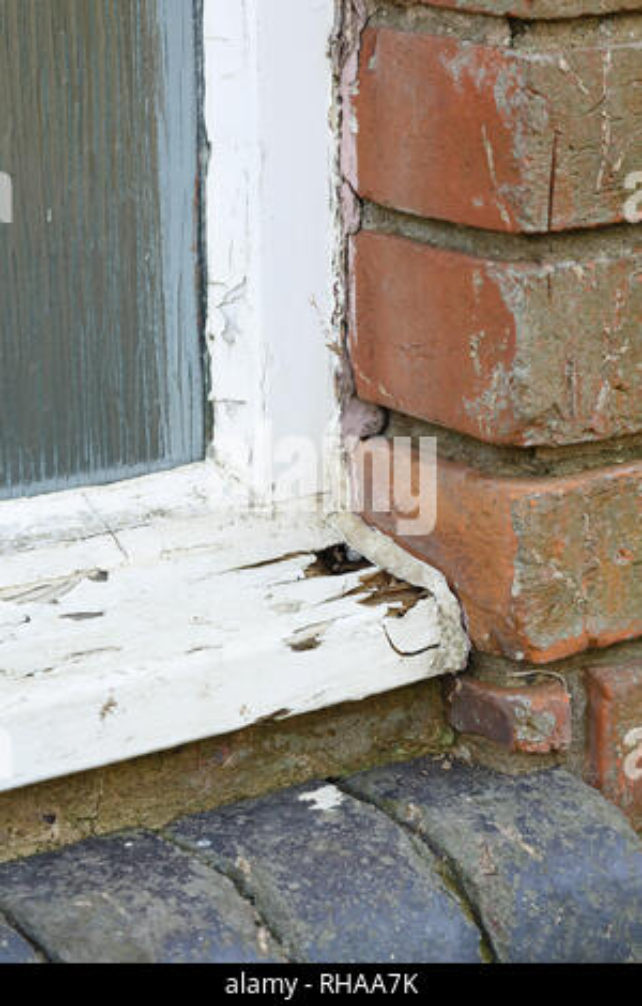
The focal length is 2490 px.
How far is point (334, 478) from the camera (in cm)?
101.7
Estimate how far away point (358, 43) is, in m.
0.964
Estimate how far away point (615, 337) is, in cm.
94.2
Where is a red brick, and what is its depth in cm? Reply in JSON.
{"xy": [514, 715], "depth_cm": 97.6}
